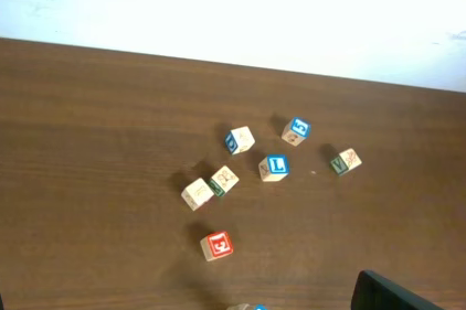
the red-faced cube located at (216, 246) lateral side: right
measured depth of the red-faced cube located at (216, 246): 47.1cm
